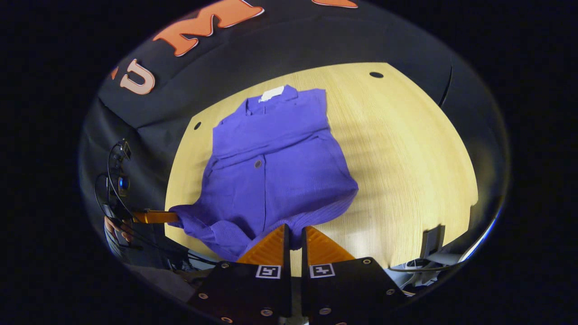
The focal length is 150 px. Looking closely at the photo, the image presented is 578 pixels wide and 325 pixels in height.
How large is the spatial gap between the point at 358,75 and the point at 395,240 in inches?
22.39

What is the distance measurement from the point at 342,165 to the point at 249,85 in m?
0.591

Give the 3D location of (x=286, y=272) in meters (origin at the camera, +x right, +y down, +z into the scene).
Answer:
(-0.002, 0.072, 0.064)

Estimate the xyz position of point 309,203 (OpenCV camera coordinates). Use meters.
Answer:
(0.035, 0.076, 0.250)

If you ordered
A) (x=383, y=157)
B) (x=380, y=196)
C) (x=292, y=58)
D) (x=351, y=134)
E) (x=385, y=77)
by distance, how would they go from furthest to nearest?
1. (x=292, y=58)
2. (x=385, y=77)
3. (x=351, y=134)
4. (x=383, y=157)
5. (x=380, y=196)

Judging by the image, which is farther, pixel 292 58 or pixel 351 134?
pixel 292 58

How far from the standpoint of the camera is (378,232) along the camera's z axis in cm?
19.2

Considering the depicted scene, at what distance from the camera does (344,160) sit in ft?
0.871

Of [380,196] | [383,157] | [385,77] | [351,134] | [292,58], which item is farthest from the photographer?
[292,58]

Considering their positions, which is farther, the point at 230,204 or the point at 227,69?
the point at 227,69

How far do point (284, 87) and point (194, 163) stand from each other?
45.7 cm

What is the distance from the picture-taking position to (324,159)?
0.282 meters

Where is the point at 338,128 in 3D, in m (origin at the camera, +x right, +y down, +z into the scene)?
(0.113, -0.101, 0.313)

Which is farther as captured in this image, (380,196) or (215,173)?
(215,173)

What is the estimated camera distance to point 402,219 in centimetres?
18.3

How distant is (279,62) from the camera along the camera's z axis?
0.431 m

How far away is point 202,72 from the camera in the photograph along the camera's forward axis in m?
0.387

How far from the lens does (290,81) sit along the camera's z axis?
18.89 inches

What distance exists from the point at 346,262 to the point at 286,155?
27.1 cm

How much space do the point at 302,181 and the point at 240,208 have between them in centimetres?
15.0

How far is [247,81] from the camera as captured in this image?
0.523 metres

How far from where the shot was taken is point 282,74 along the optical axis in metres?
0.508

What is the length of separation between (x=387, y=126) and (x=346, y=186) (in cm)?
19.7
